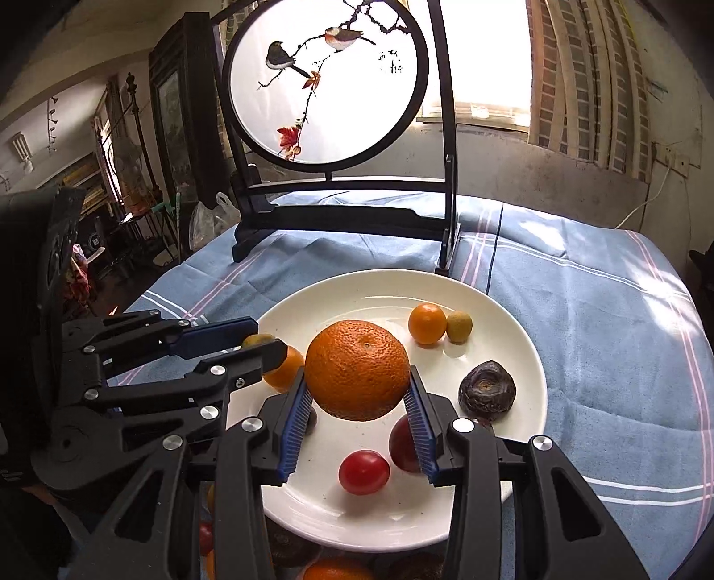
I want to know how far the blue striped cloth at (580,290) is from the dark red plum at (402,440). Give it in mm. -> 300 mm
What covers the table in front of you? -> The table is covered with a blue cloth that has white and pink stripes.
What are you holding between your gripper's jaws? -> I am holding an orange citrus fruit that looks like a mandarin.
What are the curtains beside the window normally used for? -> They are used to block light and give privacy at the window.
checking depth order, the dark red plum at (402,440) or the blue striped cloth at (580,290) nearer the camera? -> The dark red plum
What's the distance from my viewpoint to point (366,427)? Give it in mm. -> 189 mm
